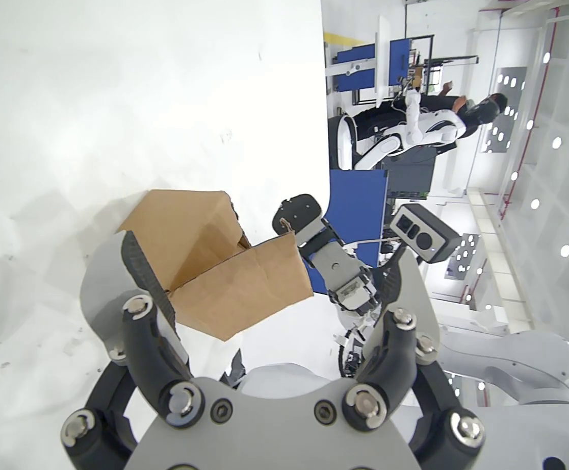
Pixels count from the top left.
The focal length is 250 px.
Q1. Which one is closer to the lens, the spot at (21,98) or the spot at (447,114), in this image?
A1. The spot at (21,98).

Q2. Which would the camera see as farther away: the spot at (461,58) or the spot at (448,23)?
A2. The spot at (448,23).

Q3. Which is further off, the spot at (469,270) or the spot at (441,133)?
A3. The spot at (469,270).

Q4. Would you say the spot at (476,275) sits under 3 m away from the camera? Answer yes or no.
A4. No.

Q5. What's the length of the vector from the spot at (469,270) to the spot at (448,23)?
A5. 5.41 m.

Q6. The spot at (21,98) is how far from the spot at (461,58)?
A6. 5.69 m.

